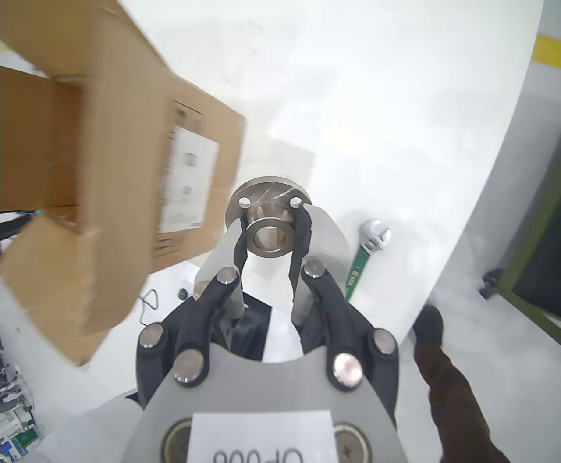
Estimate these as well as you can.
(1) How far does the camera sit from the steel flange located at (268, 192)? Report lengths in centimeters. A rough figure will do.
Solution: Around 12 centimeters.
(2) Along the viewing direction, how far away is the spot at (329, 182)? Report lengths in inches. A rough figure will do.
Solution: Around 12 inches.
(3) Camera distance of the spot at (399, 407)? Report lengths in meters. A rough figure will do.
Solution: Around 0.90 meters.
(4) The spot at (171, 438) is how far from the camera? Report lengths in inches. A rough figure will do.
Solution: Around 2 inches.
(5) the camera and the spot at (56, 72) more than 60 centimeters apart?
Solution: No.
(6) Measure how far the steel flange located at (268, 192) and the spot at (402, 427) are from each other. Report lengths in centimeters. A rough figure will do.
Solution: Around 140 centimeters.
